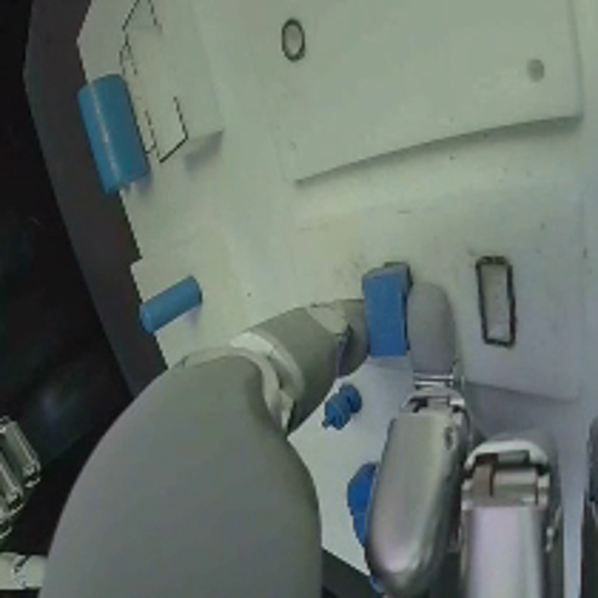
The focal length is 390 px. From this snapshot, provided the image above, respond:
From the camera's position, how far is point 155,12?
6.52 inches

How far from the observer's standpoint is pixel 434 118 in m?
0.10

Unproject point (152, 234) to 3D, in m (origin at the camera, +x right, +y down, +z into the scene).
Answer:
(-0.113, -0.042, 0.295)

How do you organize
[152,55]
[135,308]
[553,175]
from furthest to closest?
1. [135,308]
2. [152,55]
3. [553,175]

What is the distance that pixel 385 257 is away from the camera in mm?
138

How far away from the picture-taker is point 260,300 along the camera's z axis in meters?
0.22

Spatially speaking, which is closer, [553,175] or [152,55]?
[553,175]

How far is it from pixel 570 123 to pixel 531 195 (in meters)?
0.02

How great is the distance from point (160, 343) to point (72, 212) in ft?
0.84

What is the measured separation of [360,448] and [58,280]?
42.05 inches

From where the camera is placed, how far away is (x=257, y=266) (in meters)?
0.21

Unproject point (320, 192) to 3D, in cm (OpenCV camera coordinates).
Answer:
(0.8, -3.5, 15.7)

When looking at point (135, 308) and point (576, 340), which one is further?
point (135, 308)

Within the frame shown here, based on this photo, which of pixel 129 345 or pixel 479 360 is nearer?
pixel 479 360

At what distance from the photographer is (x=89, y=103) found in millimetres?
229

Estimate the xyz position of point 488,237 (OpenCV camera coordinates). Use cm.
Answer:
(5.5, -1.6, 10.6)

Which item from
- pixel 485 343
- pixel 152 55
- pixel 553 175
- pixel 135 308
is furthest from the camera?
pixel 135 308

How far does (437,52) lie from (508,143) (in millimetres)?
29

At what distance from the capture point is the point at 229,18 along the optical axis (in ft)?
0.52

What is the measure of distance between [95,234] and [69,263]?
69.0 cm

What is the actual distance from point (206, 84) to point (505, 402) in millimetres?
174

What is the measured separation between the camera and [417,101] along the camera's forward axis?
0.11 m

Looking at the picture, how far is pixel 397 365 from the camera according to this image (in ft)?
0.54
